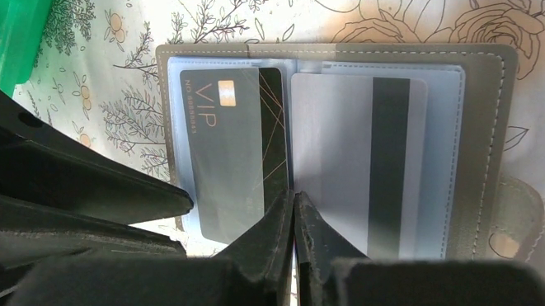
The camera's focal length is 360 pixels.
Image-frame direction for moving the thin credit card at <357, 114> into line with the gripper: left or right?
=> left
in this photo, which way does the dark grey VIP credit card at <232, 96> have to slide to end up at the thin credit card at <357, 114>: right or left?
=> right
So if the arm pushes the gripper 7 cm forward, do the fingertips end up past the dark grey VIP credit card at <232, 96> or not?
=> yes
